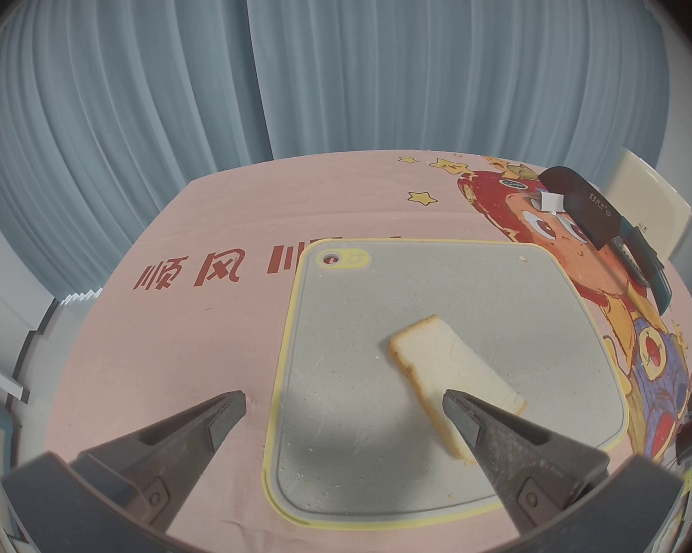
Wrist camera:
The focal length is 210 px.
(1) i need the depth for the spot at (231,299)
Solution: 15.7 centimeters
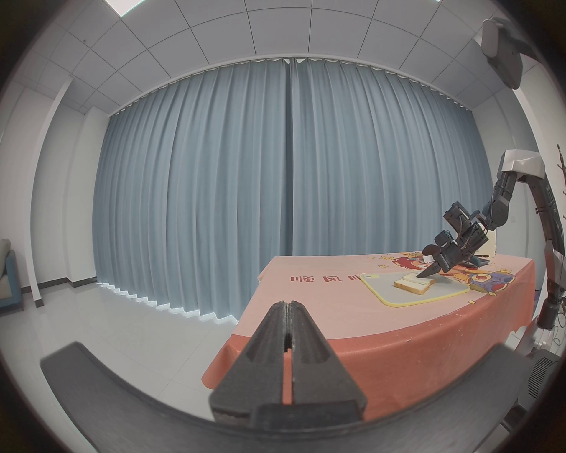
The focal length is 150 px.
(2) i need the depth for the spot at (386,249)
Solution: 119.0 centimeters
